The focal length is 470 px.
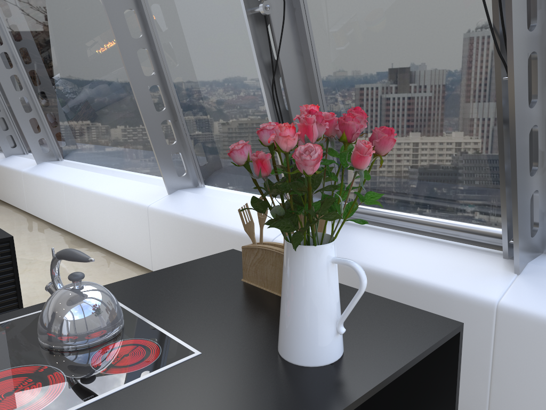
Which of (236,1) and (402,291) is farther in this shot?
(236,1)

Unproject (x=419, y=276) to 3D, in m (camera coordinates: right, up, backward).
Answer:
(0.69, -0.34, -2.23)

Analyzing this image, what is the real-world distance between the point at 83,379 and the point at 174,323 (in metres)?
0.31

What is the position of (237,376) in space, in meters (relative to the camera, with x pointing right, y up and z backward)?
(-0.08, -0.39, -1.07)

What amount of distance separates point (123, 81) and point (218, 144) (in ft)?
4.45

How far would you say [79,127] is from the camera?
5.74 meters

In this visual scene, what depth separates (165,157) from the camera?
404cm

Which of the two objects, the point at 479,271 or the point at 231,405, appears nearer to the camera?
the point at 231,405

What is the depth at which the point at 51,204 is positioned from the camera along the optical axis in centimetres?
580

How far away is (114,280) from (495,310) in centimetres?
313

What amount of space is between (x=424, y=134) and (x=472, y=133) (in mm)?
256

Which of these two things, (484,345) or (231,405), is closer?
(231,405)

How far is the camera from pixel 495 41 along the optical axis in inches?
70.1

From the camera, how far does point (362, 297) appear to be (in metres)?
1.48

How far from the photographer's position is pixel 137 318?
1.36 m

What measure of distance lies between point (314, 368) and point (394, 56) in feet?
5.83

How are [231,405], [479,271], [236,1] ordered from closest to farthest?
[231,405] → [479,271] → [236,1]

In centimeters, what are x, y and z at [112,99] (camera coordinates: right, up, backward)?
(-163, 107, -479)

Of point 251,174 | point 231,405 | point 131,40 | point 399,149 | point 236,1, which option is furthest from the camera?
point 131,40

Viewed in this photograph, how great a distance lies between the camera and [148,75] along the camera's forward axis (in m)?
4.10

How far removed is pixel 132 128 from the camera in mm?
4758

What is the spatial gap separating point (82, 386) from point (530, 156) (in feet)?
6.48

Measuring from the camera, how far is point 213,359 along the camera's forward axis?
114 centimetres
